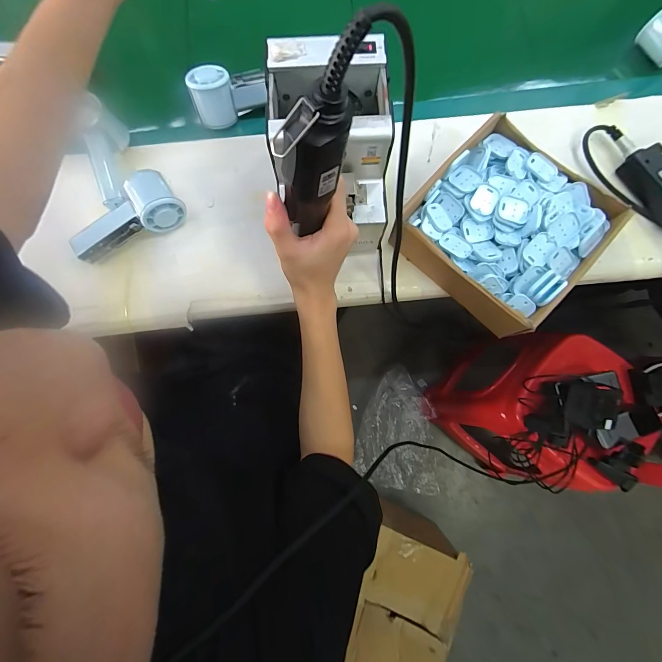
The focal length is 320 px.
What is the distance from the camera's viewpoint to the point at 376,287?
434 millimetres

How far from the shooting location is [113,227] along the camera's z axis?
16.30 inches

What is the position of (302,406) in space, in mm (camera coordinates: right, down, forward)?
(-36, 94, 400)

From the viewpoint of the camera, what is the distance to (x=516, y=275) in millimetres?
382

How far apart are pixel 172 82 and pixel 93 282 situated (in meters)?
0.43

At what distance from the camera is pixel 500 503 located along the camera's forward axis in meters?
1.01

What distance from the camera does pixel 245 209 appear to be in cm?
47.2

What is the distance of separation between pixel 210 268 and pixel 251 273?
58 mm

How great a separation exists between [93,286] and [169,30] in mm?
483

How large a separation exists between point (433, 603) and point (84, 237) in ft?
3.05

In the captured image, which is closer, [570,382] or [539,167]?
[539,167]

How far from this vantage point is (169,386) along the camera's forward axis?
49.0 centimetres

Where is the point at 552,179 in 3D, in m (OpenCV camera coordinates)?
(0.272, -0.186, 0.393)

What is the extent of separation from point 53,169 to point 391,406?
98.4 centimetres

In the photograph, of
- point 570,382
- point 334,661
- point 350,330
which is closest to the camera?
point 334,661

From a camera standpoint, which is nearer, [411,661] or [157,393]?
[157,393]

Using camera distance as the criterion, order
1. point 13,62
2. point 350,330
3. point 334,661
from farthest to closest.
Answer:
1. point 350,330
2. point 13,62
3. point 334,661

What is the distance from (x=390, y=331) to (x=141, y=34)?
989 millimetres

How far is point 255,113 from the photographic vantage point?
473mm

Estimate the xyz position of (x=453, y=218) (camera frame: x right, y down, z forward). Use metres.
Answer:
(0.155, -0.142, 0.405)

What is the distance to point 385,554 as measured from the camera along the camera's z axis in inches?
30.04

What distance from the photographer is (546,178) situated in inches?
15.47

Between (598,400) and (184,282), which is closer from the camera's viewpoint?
(184,282)
